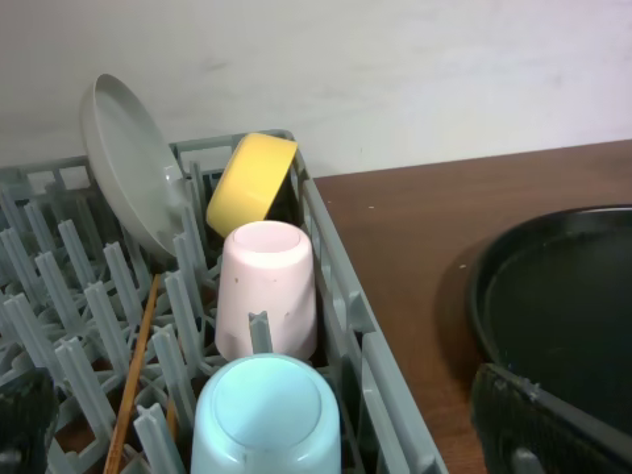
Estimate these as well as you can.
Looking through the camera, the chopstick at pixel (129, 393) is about 29.1cm away.
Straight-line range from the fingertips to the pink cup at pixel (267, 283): 16.7cm.
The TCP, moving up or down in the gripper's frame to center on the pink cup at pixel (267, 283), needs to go 6.8cm down.
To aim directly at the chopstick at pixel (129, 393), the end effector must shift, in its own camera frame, down.
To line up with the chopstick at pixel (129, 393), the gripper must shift left.
